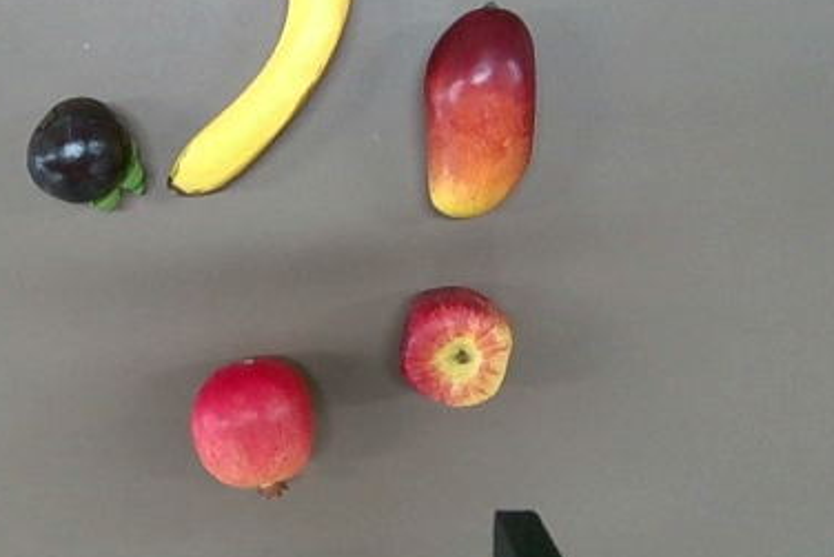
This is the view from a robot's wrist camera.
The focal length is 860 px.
In a left-to-right scan of the image, is the banana seen at (273, 67) met after or before the midpoint? before
Which would be the incorrect pick if the instruction was 'take the one on the left in this view', the banana seen at (273, 67) or the apple seen at (460, 345)? the apple
